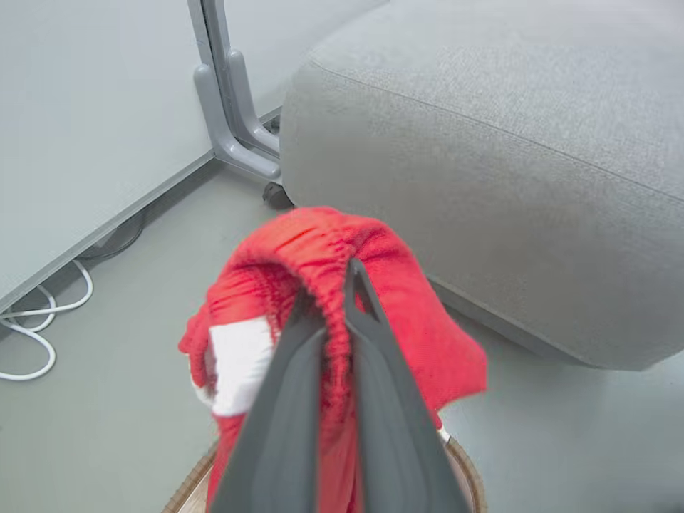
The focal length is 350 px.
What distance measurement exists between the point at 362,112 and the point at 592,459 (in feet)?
1.760

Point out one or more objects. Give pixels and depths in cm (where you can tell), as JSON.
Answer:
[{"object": "seat", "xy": [530, 178], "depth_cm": 32.9}, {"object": "castor", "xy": [276, 196]}, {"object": "red fabric", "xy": [317, 249], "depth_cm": 9.4}]

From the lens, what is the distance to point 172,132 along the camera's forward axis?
621 mm

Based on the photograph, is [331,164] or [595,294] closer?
[595,294]

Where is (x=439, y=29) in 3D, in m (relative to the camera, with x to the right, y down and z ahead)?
(0.121, -0.278, 0.414)

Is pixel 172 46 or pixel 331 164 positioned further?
pixel 172 46

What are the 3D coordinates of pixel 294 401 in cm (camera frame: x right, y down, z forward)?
(-0.9, 2.7, 6.5)

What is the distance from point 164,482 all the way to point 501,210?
0.521 meters

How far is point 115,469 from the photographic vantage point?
1.473 ft

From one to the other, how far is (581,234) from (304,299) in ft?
1.100

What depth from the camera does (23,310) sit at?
1.861 feet

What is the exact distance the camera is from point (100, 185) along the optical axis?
21.71 inches

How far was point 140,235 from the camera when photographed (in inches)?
26.84

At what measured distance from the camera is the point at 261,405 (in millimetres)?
64

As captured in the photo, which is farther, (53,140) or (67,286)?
(67,286)

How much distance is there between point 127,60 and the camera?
49.7cm

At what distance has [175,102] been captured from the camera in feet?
1.961

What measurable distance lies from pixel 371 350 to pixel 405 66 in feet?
1.281
